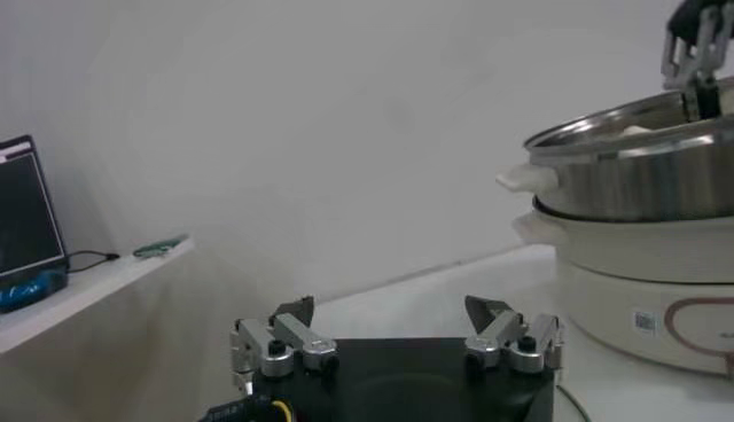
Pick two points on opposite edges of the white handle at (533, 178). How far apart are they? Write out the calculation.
Actual size ≈ 6.4 cm
Endpoints: (497, 178), (557, 178)
Apparent size = 557 − 497 = 60 px
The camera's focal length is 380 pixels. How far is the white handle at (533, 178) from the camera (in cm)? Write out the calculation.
Distance = focal length × actual size ÷ apparent size = 380 × 6.4 ÷ 60 = 40.5 cm
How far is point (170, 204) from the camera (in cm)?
73.7
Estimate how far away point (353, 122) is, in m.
0.690
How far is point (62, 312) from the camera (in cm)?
38.7
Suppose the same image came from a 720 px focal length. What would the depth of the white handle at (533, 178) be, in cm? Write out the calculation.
Distance = focal length × actual size ÷ apparent size = 720 × 6.4 ÷ 60 = 76.8 cm
